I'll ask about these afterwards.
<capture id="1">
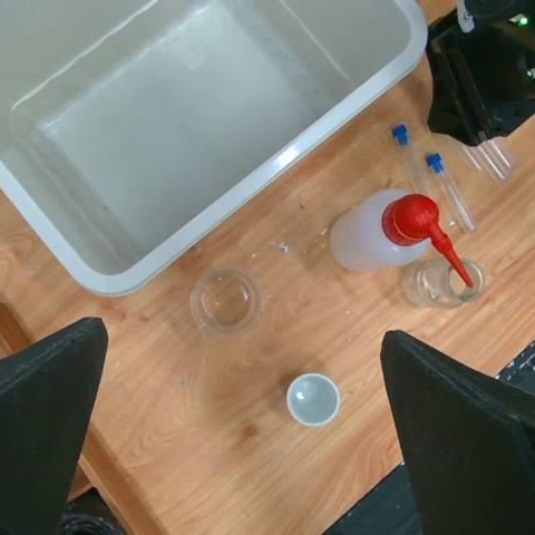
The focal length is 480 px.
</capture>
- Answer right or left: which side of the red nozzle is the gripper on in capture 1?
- left
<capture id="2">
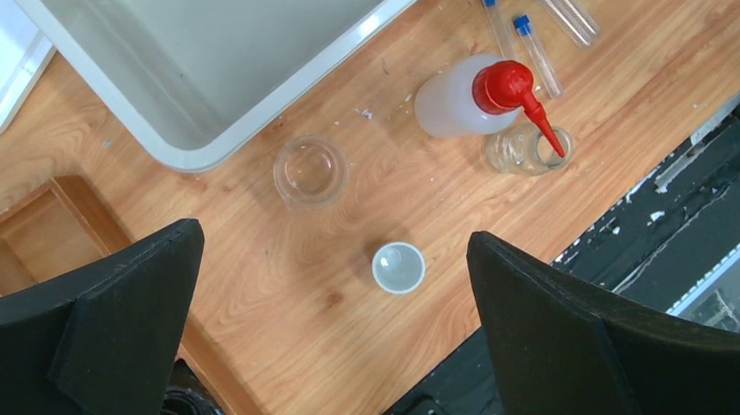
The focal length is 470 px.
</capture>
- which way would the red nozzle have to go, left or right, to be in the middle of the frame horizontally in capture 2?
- left
